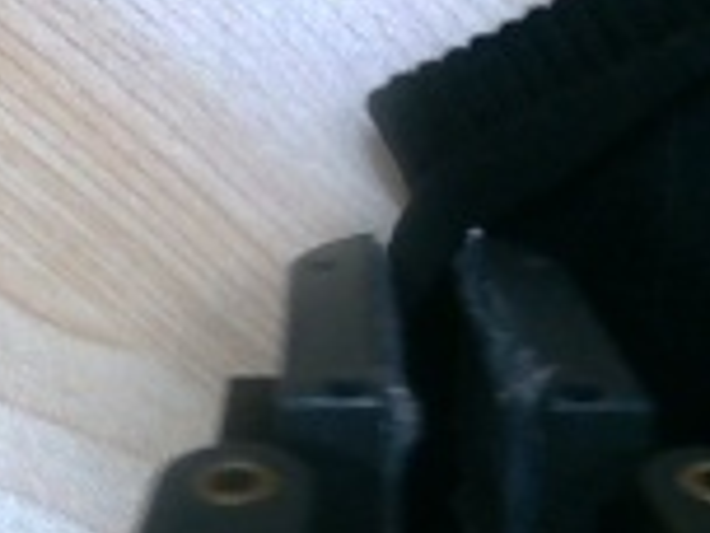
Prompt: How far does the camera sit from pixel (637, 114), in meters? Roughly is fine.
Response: 0.10 m.

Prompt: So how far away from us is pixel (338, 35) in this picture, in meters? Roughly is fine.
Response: 0.12 m.

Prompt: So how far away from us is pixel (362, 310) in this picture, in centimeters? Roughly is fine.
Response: 9 cm.

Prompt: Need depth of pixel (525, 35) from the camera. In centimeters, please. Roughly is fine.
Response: 10 cm.

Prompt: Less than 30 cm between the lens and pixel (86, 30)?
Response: Yes.

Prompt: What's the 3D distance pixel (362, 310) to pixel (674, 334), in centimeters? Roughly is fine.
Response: 3 cm.

